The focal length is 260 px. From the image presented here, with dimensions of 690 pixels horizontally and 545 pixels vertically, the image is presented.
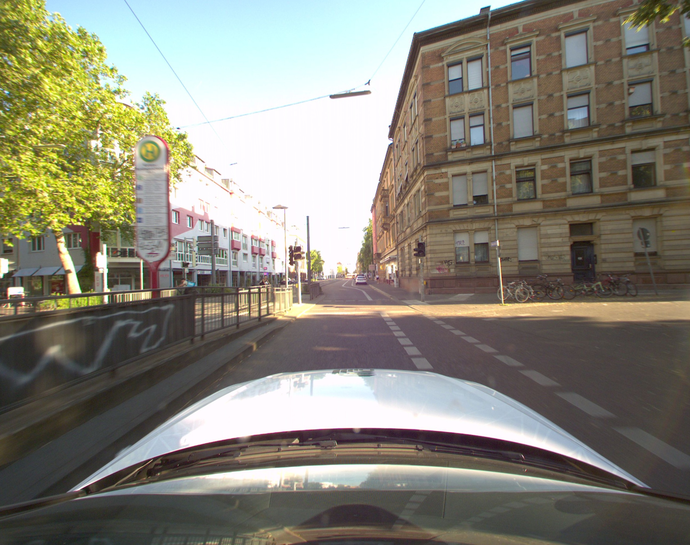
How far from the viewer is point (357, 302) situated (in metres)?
14.1

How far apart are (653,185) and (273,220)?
61.2 m

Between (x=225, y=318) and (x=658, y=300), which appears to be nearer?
(x=225, y=318)

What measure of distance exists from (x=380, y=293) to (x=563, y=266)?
40.2 feet

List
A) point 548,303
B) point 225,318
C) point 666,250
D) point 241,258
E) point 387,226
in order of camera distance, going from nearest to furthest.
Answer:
point 225,318, point 548,303, point 666,250, point 387,226, point 241,258

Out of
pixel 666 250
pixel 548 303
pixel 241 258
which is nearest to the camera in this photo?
pixel 548 303

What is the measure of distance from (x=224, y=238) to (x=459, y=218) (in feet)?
115

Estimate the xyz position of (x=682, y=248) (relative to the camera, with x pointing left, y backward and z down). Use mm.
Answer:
(-17445, -13523, -1177)

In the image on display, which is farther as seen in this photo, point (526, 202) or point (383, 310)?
point (526, 202)

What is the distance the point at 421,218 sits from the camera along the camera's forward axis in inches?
737

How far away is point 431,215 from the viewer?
1713 cm

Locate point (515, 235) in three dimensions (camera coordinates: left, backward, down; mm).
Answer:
(-10071, -15689, -2107)

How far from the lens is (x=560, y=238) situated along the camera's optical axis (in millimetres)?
15046

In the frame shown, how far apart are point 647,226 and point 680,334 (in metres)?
13.3

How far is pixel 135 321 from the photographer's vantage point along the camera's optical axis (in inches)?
125

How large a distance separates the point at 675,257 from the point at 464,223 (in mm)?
10500

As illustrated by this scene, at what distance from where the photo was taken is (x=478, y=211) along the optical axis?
1623cm

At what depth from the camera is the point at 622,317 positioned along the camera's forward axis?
7.37 metres

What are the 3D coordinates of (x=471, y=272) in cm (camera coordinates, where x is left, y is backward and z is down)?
(-777, -1655, 9)

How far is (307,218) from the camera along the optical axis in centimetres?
2180

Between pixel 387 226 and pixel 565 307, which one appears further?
pixel 387 226

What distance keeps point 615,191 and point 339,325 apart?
1744 centimetres

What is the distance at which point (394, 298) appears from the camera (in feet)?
54.8
